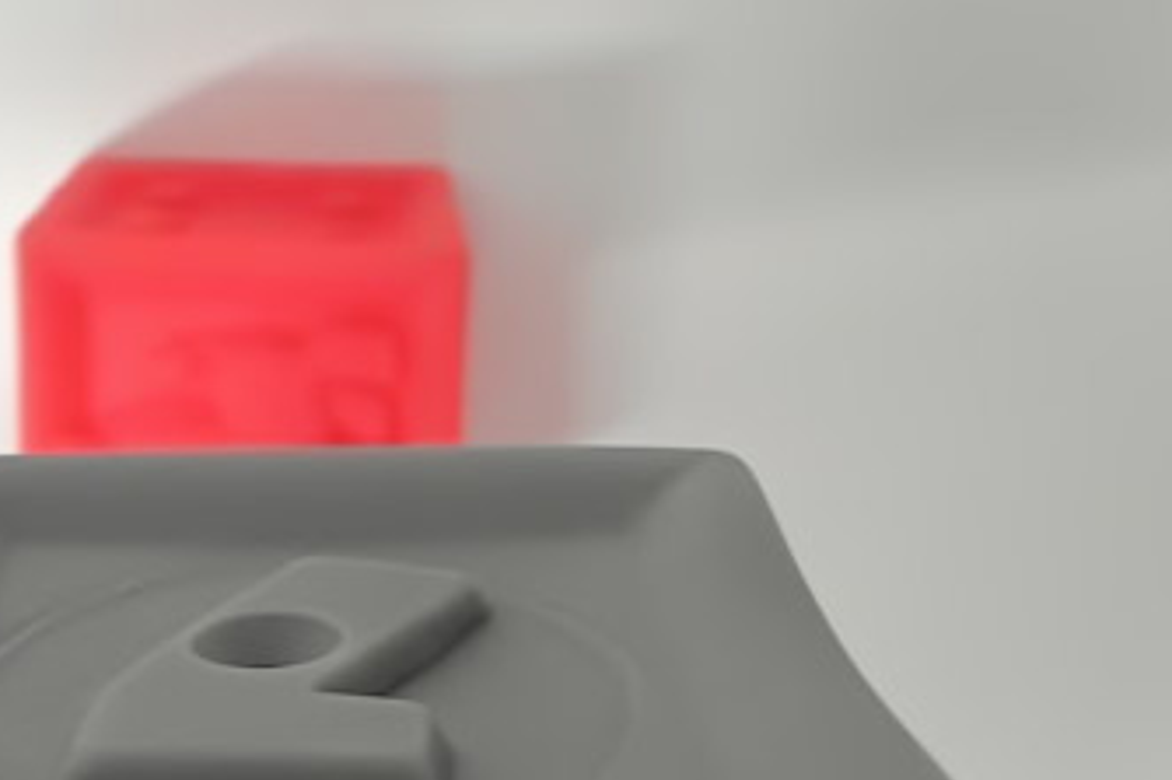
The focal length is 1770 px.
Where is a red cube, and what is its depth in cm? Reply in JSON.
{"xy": [215, 302], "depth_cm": 21.3}
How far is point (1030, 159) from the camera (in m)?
0.257
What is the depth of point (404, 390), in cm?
21.6
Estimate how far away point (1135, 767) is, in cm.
28.4
